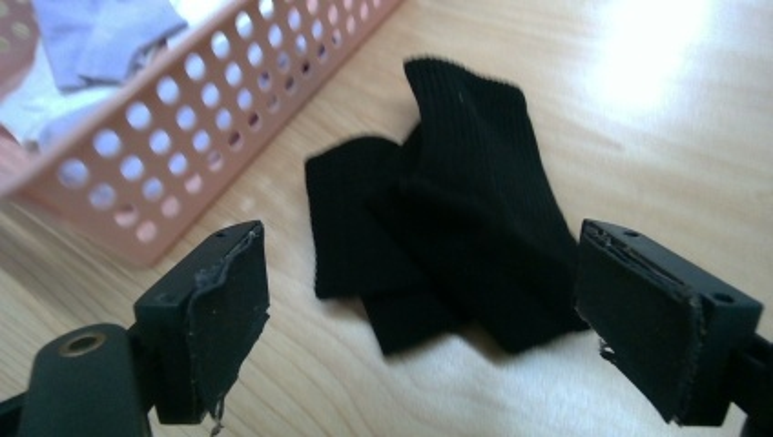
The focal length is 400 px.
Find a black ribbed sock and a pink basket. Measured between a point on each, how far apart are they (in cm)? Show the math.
Black ribbed sock: pixel (467, 212), depth ≈ 14.5 cm
Pink basket: pixel (132, 175), depth ≈ 15.7 cm
Difference in the image plane ≈ 13.2 cm
Depth difference = 15.7 − 14.5 = 1.2 cm
Straight-line distance = √(difference in the image plane² + depth difference²) = √(13.2² + 1.2²) = 13.3 cm
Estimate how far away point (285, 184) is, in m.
0.214
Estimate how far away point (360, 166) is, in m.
0.177
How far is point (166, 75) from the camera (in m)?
0.149
